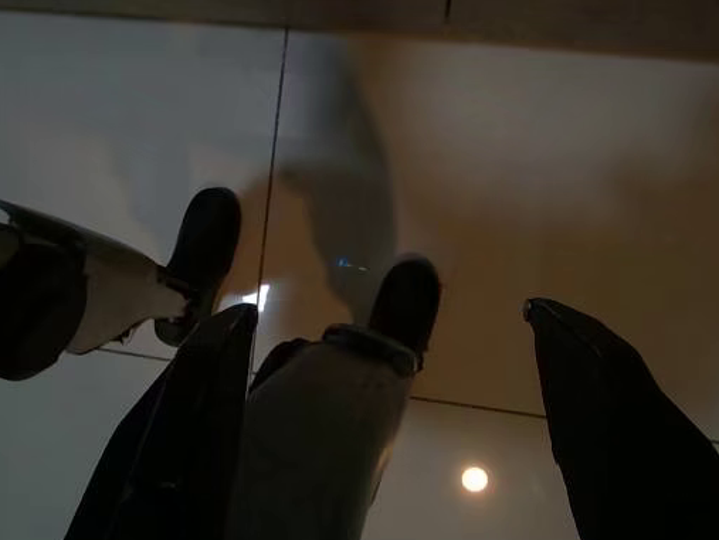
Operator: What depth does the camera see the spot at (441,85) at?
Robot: 0.617m, roughly.
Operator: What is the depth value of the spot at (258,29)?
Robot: 0.631m.
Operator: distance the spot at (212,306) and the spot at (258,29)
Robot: That's roughly 0.327m.
